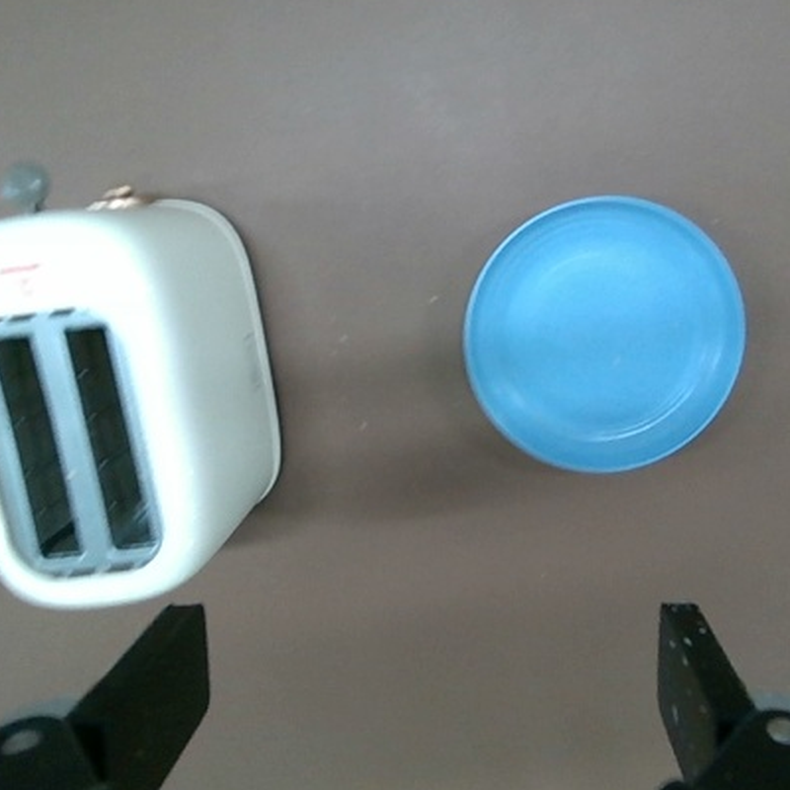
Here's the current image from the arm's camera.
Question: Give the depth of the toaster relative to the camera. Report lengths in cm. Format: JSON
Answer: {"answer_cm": 42.2}

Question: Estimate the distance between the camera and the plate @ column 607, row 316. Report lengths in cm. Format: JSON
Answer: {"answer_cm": 55.9}

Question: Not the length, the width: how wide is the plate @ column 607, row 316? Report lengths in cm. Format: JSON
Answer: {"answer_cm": 19.9}

